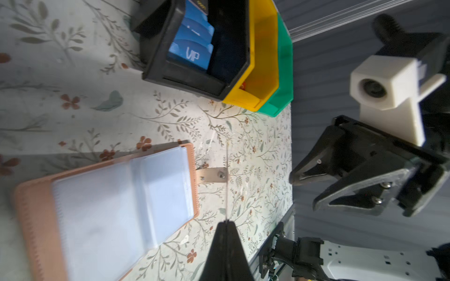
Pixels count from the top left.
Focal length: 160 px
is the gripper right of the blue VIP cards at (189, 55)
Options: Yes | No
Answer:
Yes
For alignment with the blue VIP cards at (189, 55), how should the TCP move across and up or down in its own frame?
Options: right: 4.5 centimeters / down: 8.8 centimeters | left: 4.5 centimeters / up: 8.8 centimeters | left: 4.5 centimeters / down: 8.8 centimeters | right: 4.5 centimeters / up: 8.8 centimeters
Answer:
left: 4.5 centimeters / up: 8.8 centimeters
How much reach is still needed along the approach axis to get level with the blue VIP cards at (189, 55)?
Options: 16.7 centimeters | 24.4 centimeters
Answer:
16.7 centimeters
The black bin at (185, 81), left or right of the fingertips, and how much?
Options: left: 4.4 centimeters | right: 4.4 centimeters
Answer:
left: 4.4 centimeters
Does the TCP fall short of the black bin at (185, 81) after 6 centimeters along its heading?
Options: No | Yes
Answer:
Yes
